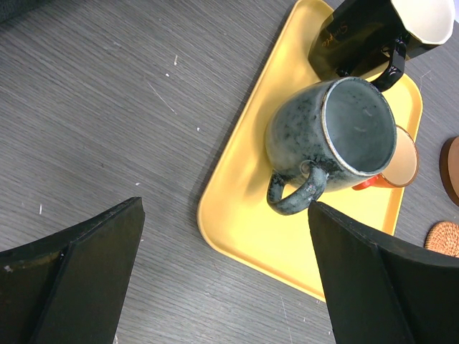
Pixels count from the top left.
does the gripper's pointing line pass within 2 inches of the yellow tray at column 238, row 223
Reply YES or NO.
NO.
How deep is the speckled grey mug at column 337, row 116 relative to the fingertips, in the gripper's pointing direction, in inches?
5.2
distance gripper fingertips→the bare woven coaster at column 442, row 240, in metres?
0.356
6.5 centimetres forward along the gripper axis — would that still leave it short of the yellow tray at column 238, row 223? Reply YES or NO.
NO.
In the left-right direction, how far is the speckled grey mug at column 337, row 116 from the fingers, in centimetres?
right: 10.7
